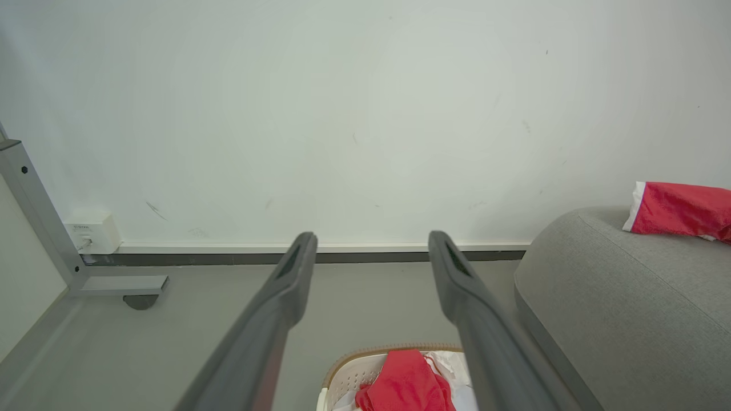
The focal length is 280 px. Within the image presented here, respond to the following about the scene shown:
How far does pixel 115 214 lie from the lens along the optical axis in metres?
0.660

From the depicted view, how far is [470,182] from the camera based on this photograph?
764 millimetres

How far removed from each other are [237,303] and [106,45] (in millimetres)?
592

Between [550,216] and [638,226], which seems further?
[550,216]

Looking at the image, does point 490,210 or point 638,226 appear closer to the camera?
point 638,226

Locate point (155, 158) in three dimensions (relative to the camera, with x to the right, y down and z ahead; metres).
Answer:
(-0.470, -0.134, 0.608)

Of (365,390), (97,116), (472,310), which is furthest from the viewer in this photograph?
(97,116)

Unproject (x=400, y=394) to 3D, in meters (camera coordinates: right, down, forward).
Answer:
(0.051, 0.259, 0.405)

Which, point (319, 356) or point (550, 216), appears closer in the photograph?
point (319, 356)

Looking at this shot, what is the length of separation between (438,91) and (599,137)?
0.502 metres

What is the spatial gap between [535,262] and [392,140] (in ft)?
1.420

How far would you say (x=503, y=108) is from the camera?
2.179ft

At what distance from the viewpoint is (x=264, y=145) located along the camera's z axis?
629 millimetres

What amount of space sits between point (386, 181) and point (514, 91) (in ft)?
1.214

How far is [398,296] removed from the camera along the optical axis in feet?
2.506

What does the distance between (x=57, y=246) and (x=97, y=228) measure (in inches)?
4.51

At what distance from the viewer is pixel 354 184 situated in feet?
2.343

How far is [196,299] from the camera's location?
0.677 meters

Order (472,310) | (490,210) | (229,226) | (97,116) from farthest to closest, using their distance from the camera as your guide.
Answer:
(490,210)
(229,226)
(97,116)
(472,310)

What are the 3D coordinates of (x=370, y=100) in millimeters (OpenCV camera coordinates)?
(10, -261, 612)

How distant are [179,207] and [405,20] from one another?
66.5 cm

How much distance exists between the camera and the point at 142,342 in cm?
56.9

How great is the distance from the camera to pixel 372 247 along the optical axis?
2.698 feet
